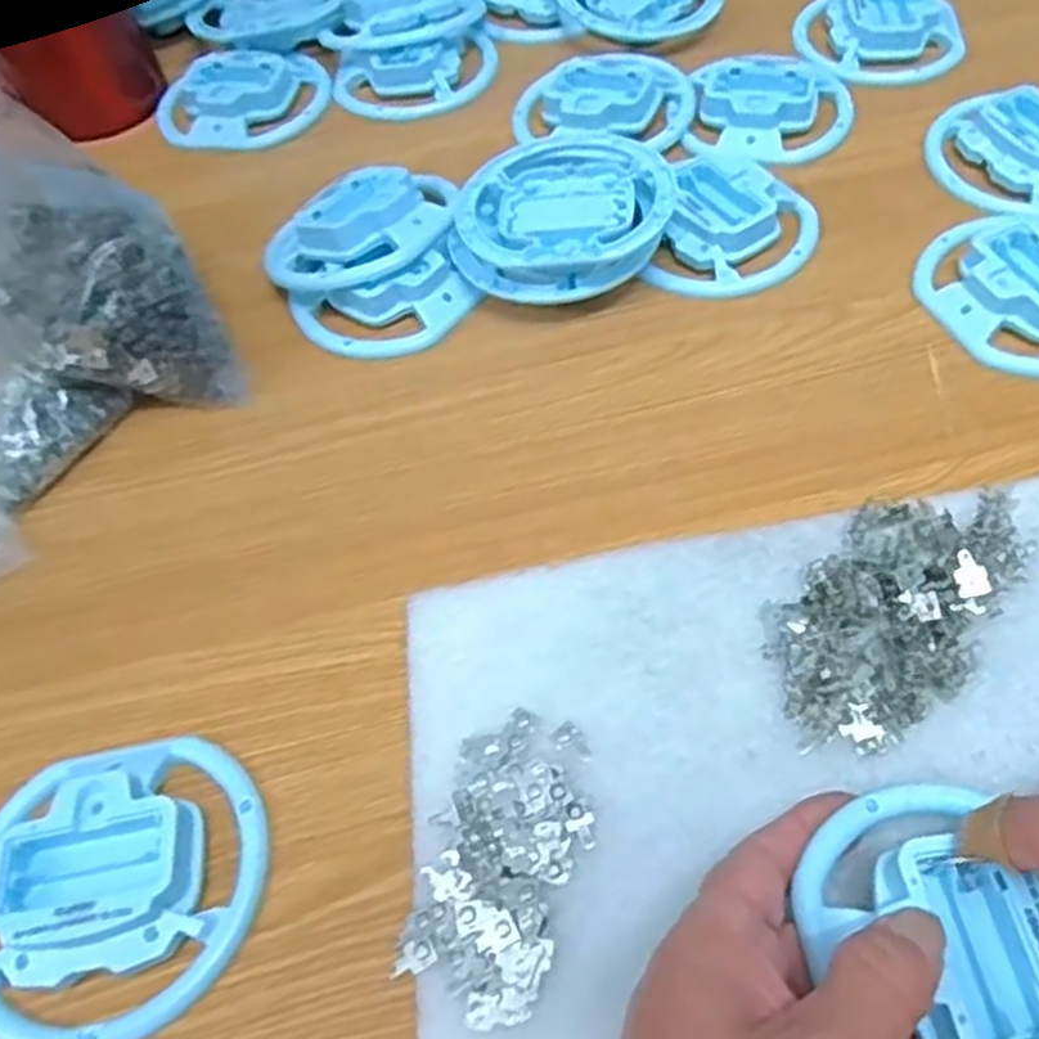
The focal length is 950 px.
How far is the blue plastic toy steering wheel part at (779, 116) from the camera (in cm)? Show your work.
Edge pixels: (696, 102), (854, 118)
Physical size ≈ 9.0 cm
Apparent size = √((854 - 696)² + (118 - 102)²) = 159 px
Distance = focal length × physical size / apparent size = 950 × 9.0 / 159 = 53.8 cm
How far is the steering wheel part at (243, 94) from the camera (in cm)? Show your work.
Edge pixels: (160, 101), (330, 101)
Physical size ≈ 10.3 cm
Apparent size = 330 - 160 = 170 px
Distance = focal length × physical size / apparent size = 950 × 10.3 / 170 = 57.6 cm
